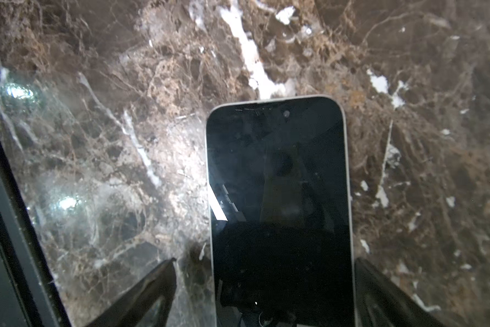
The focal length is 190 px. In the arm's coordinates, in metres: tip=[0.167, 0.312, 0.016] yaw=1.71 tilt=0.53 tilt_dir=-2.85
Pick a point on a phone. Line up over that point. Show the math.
Phone: pixel (277, 171)
Spot straight below the gripper: (262, 263)
Offset right in the picture ≈ 0.008 m
Offset up in the picture ≈ 0.047 m
Picture right, in the arm's axes = (cos(yaw), sin(yaw)) = (cos(1.71), sin(1.71)) = (-0.139, 0.990)
Picture up, in the arm's axes = (-sin(yaw), cos(yaw)) = (-0.990, -0.139)
Move = offset right × picture right + offset up × picture up = 0.008 × (-0.139, 0.990) + 0.047 × (-0.990, -0.139) = (-0.048, 0.001) m
Target = tip + move = (0.167, 0.312) + (-0.048, 0.001) = (0.119, 0.313) m
Length of the move = √((-0.048)² + 0.001²) = 0.048 m
Lined up before moving (within 0.02 m)? 0.048 ≥ 0.02, so no
